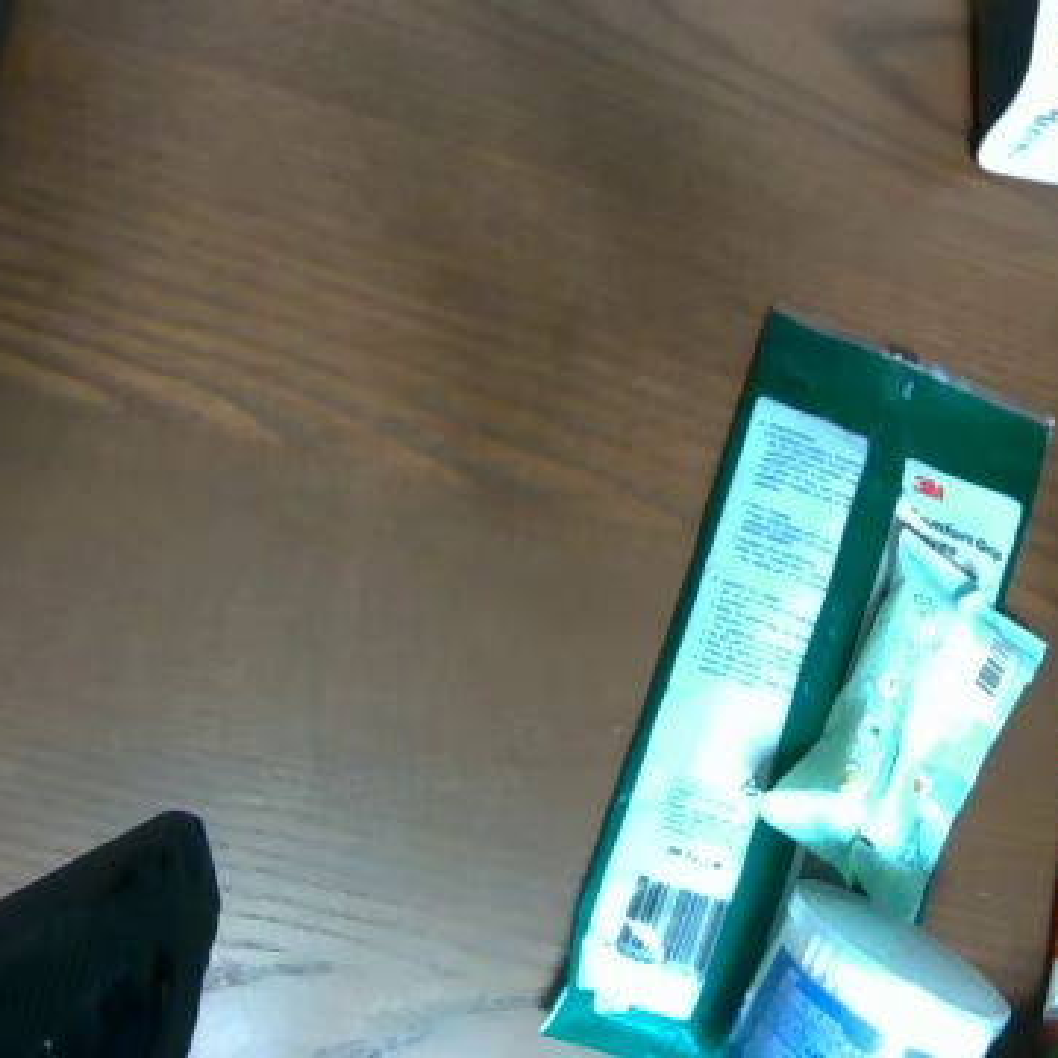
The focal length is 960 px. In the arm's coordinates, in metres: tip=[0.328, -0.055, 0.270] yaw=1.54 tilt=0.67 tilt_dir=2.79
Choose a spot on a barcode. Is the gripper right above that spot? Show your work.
Barcode: pixel (674, 915)
Spot straight below the gripper: (452, 739)
Gap right in the picture ≈ 0.084 m
Gap up in the picture ≈ -0.064 m
Picture right, in the arm's axes = (cos(yaw), sin(yaw)) = (cos(1.54), sin(1.54)) = (0.031, 1.000)
Picture up, in the arm's axes = (-sin(yaw), cos(yaw)) = (-1.000, 0.031)
Move = gap right * picture right + gap up * picture up = 0.084 * (0.031, 1.000) + (-0.064) * (-1.000, 0.031) = (0.067, 0.082) m
Goal = tip + move = (0.328, -0.055) + (0.067, 0.082) = (0.395, 0.027) m
Length of the move = sqrt(0.067^2 + 0.082^2) = 0.106 m
Lined up (within 0.02 m)? 0.106 >= 0.02, so no
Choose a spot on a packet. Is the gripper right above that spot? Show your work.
Packet: pixel (871, 794)
Spot straight below the gripper: (452, 739)
Gap right in the picture ≈ 0.151 m
Gap up in the picture ≈ -0.018 m
Picture right, in the arm's axes = (cos(yaw), sin(yaw)) = (cos(1.54), sin(1.54)) = (0.031, 1.000)
Picture up, in the arm's axes = (-sin(yaw), cos(yaw)) = (-1.000, 0.031)
Move = gap right * picture right + gap up * picture up = 0.151 * (0.031, 1.000) + (-0.018) * (-1.000, 0.031) = (0.023, 0.150) m
Goal = tip + move = (0.328, -0.055) + (0.023, 0.150) = (0.351, 0.095) m
Length of the move = sqrt(0.023^2 + 0.150^2) = 0.152 m
Lined up (within 0.02 m)? 0.152 >= 0.02, so no
